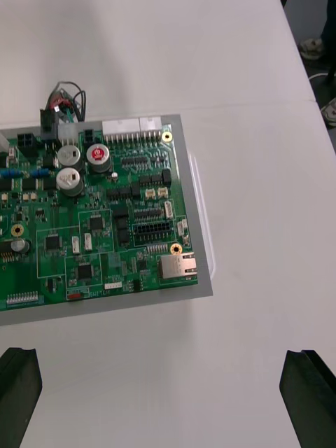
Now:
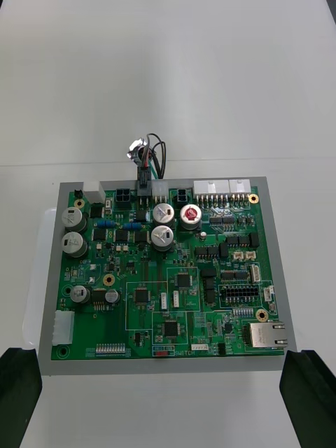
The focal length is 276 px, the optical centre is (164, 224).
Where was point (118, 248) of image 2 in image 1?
[26, 197]
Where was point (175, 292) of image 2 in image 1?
[87, 235]
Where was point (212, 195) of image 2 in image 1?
[122, 135]
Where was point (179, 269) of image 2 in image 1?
[91, 213]
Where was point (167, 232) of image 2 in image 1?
[73, 173]
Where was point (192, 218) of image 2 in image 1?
[99, 158]
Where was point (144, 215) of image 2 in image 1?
[52, 160]
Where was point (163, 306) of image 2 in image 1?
[75, 250]
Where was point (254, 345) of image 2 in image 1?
[164, 276]
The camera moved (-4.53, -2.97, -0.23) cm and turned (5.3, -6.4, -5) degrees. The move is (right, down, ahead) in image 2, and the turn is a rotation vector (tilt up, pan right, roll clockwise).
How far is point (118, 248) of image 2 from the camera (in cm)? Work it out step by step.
Match in image 1: (26, 197)
Lens distortion: small
Without the rotation = (26, 197) rotated by (-5.3, 6.4, 5) degrees = (65, 213)
Shift in x = 65 - 118 = -53 px
Pixels from centre = 65 - 164 = -99 px
Depth = (focal length * move right - pixels from centre * move ahead) / shift = (276 * (-4.53) - (-99) * (-0.23)) / (-53) = (-1250.28 - 22.77) / (-53) = -1273.05 / (-53) = 24.0 cm
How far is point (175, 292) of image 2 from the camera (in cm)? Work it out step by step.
Match in image 1: (87, 235)
Lens distortion: small
Without the rotation = (87, 235) rotated by (-5.3, 6.4, 5) degrees = (117, 255)
Shift in x = 117 - 175 = -58 px
Pixels from centre = 117 - 164 = -47 px
Depth = (focal length * move right - pixels from centre * move ahead) / shift = (276 * (-4.53) - (-47) * (-0.23)) / (-58) = (-1250.28 - 10.81) / (-58) = -1261.09 / (-58) = 21.7 cm
